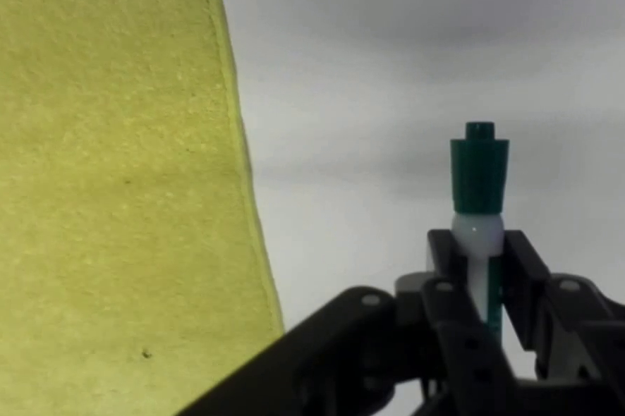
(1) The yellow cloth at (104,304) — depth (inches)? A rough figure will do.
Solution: 11 inches.
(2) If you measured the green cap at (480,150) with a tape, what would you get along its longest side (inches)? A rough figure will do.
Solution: 1 inch.
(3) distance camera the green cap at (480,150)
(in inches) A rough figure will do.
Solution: 6 inches.
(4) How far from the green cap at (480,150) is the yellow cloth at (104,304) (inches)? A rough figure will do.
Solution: 9 inches.
